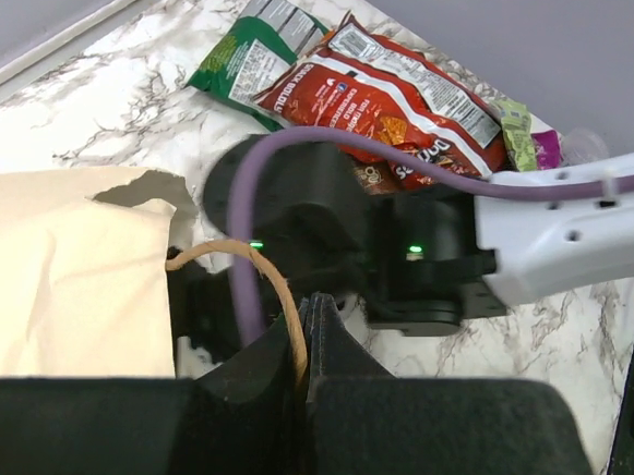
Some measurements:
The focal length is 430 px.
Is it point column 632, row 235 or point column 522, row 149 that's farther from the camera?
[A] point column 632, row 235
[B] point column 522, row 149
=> B
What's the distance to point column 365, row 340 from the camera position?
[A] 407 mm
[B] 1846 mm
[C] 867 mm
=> A
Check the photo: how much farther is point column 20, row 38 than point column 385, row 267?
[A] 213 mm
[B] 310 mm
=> A
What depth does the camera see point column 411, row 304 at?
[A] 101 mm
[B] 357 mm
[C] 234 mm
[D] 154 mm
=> C
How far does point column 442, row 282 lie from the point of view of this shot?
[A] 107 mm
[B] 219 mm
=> B
